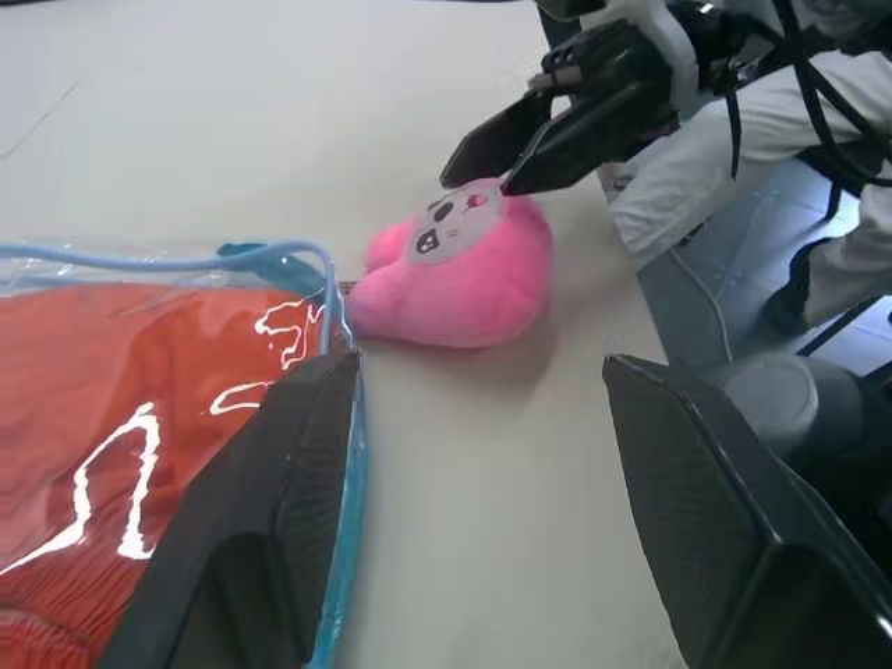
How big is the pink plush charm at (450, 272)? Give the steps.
Actual span: about 7.5 cm
Edges: (441, 344), (461, 188)
Span in the image = sqrt((461 - 441)^2 + (344 - 188)^2) = 157 px
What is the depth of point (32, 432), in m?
0.19
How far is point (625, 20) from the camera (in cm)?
22.9
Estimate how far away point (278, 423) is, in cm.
7.1
